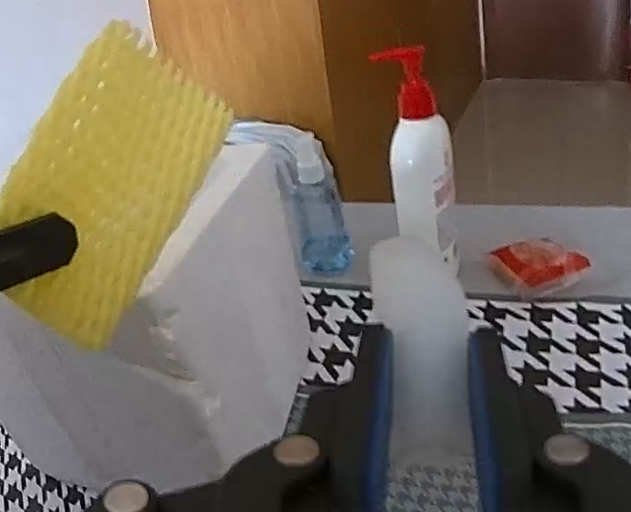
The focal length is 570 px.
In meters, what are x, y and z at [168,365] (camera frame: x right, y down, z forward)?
(-0.067, 0.049, 0.246)

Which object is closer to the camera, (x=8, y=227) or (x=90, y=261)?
(x=8, y=227)

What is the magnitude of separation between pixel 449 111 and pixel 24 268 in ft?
9.345

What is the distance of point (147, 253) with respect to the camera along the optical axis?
0.204 meters

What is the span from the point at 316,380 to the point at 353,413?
0.311 meters

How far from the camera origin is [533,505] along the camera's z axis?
0.231 feet

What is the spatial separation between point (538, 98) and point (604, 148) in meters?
0.932

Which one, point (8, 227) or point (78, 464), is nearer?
point (8, 227)

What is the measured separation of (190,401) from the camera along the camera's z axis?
0.256 metres

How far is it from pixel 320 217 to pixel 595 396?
0.275 m

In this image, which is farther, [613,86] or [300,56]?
[613,86]

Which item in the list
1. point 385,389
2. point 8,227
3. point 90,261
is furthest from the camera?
point 90,261

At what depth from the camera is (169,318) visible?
23.7 cm

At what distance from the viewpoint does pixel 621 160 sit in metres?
2.253

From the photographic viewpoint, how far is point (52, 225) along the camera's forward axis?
178 millimetres

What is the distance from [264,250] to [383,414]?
0.250m

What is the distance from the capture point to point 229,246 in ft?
0.966

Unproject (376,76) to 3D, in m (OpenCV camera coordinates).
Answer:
(0.194, -0.598, 1.819)

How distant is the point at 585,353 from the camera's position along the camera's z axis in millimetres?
360

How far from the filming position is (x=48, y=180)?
183 mm

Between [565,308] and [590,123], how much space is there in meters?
2.716

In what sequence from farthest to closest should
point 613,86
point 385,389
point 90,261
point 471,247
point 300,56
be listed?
1. point 613,86
2. point 300,56
3. point 471,247
4. point 90,261
5. point 385,389

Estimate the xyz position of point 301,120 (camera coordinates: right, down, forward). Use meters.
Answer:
(-0.045, -0.387, 1.596)
